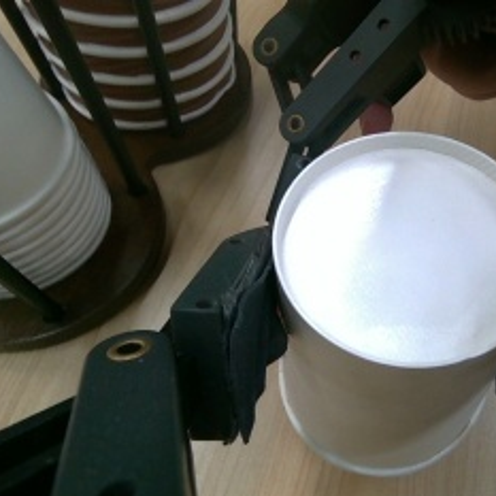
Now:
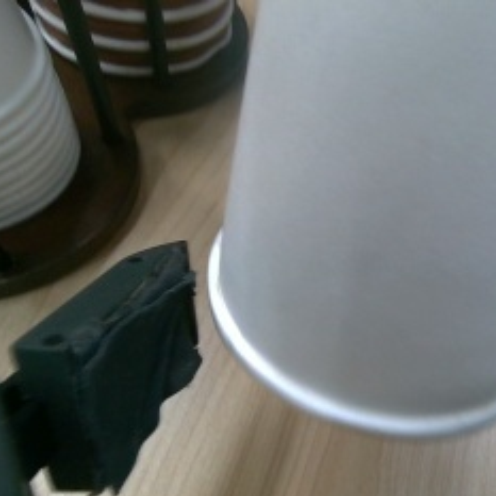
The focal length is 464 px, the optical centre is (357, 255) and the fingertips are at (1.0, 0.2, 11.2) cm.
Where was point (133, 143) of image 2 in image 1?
[155, 191]
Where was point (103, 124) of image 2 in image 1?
[127, 178]
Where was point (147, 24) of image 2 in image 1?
[157, 84]
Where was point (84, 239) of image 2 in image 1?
[122, 285]
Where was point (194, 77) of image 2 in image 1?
[205, 121]
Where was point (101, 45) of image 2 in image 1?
[115, 107]
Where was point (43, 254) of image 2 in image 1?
[88, 302]
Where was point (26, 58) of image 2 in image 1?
[58, 137]
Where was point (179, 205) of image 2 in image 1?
[202, 243]
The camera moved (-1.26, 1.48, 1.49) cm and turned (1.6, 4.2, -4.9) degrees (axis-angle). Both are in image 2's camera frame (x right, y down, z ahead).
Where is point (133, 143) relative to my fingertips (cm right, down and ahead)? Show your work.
Match in image 1: (155, 191)
Lens distortion: small
With the camera's turn undone = (155, 191) rotated by (-1.6, -4.2, 4.9) degrees = (120, 183)
Shift in y = 183 - 143 = 40 px
Pixels from centre = 183 - 255 = -72 px
Depth = (focal length × move down - pixels from centre × move ahead) / shift = (464 × 1.48 - (-72) × 1.49) / 40 = (686.72 - (-107.28)) / 40 = 794 / 40 = 19.9 cm
Right of the camera = (x - centre x) × depth / focal length = (133 - 357) × 19.9 / 464 = -9.6 cm
Down from the camera = (y - centre y) × depth / focal length = (143 - 255) × 19.9 / 464 = -4.8 cm
Offset = (right, down, depth) - fingertips = (-9.6, -4.8, 19.9) - (1.0, 0.2, 11.2) = (-10.6, -5.0, 8.7) cm
Is that point where the fingertips would close? no
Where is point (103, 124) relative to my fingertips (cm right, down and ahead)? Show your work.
Match in image 1: (127, 178)
Lens distortion: small
With the camera's turn undone = (127, 178) rotated by (-1.6, -4.2, 4.9) degrees = (92, 167)
Shift in y = 167 - 124 = 43 px
Pixels from centre = 167 - 255 = -88 px
Depth = (focal length × move down - pixels from centre × move ahead) / shift = (464 × 1.48 - (-88) × 1.49) / 43 = (686.72 - (-131.12)) / 43 = 817.84 / 43 = 19.0 cm
Right of the camera = (x - centre x) × depth / focal length = (103 - 357) × 19.0 / 464 = -10.4 cm
Down from the camera = (y - centre y) × depth / focal length = (124 - 255) × 19.0 / 464 = -5.4 cm
Offset = (right, down, depth) - fingertips = (-10.4, -5.4, 19.0) - (1.0, 0.2, 11.2) = (-11.4, -5.6, 7.8) cm
Is that point where the fingertips would close? no
